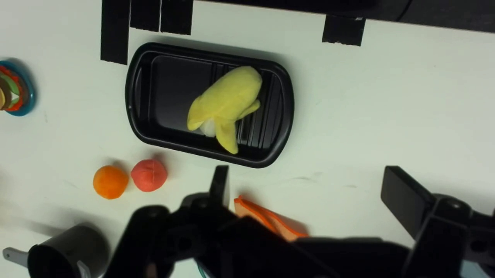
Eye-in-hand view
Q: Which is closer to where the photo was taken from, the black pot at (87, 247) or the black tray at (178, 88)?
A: black tray
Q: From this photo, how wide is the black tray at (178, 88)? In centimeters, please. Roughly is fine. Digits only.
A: 15
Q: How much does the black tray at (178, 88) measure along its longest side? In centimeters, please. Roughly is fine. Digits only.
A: 26
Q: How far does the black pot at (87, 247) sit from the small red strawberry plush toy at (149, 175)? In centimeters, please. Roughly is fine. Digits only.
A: 20
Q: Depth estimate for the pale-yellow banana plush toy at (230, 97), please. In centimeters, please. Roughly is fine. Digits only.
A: 36
